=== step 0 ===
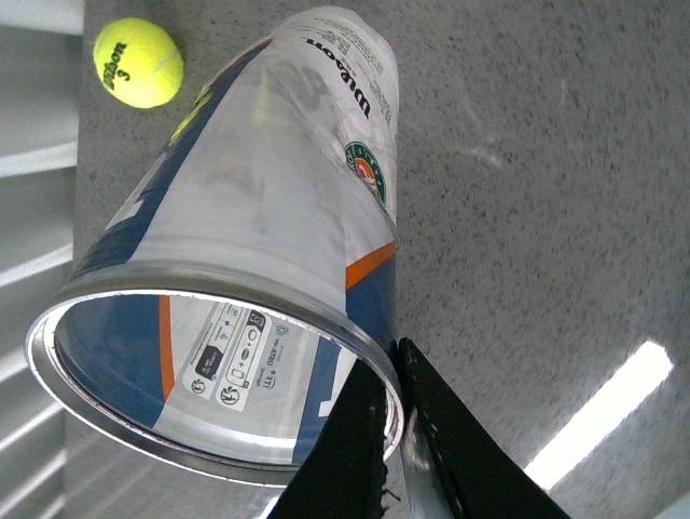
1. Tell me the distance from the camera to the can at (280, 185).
Approximately 8.4 cm.
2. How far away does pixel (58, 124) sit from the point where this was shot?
Approximately 42.8 cm.
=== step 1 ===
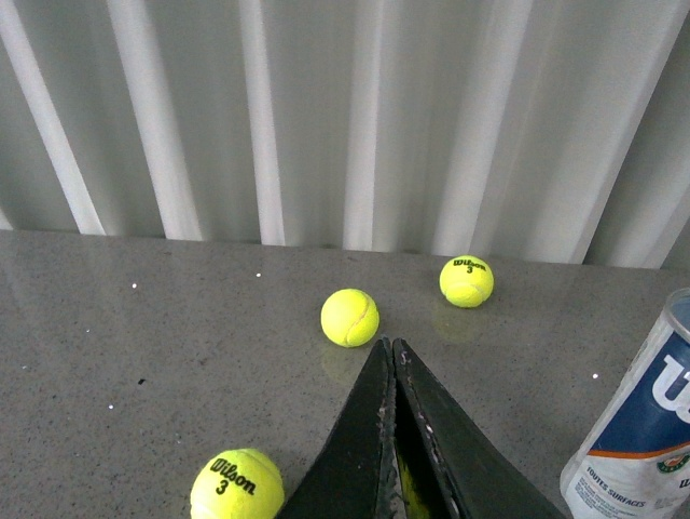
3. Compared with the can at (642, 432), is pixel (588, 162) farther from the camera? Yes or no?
Yes.
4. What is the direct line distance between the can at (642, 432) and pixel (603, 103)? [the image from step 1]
Approximately 44.2 cm.
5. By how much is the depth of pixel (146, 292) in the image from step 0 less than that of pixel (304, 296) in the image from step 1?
50.8 cm.
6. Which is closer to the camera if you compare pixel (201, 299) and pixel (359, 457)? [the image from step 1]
Pixel (359, 457).
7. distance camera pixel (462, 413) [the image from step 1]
Approximately 7.4 cm.
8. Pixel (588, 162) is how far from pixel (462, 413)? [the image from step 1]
Approximately 61.0 cm.
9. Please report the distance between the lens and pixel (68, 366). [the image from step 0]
Approximately 9.2 cm.
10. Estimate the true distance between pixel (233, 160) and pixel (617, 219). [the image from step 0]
Approximately 29.1 cm.
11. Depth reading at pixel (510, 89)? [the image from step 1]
Approximately 53.4 cm.
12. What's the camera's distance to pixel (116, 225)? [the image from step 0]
Approximately 7.9 cm.
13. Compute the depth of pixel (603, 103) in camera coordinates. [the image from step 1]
Approximately 53.9 cm.
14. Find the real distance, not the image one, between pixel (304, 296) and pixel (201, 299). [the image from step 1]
Approximately 13.4 cm.
